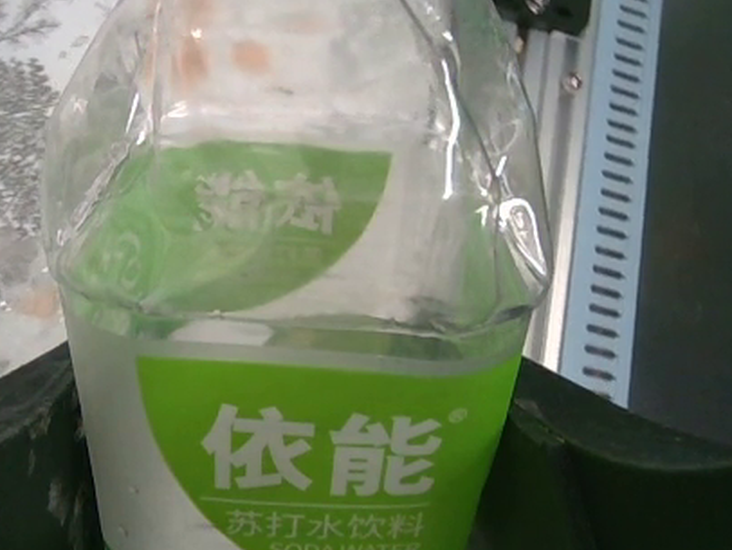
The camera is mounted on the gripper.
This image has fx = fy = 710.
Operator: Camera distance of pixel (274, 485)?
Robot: Roughly 0.080 metres.
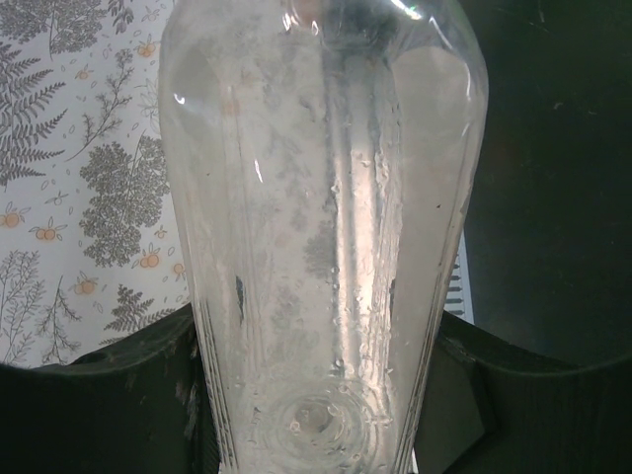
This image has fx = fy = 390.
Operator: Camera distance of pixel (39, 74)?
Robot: Roughly 0.380 metres.
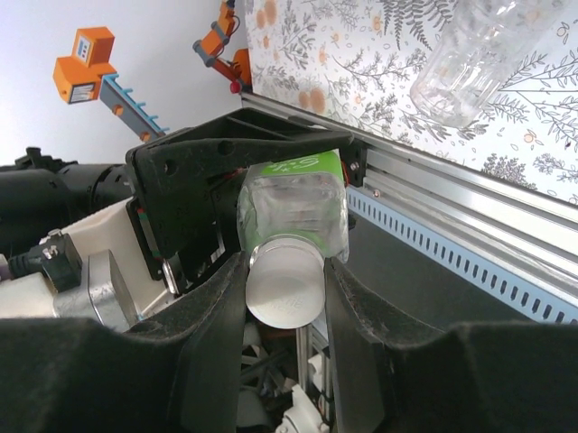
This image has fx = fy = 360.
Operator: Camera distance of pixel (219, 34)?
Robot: Roughly 0.724 metres.
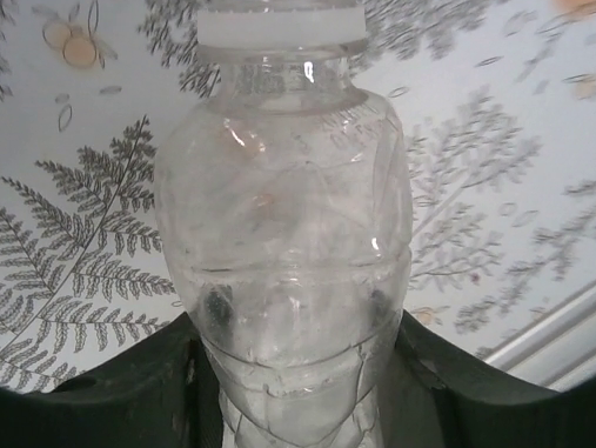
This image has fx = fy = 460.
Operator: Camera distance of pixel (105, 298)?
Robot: Roughly 0.181 metres.
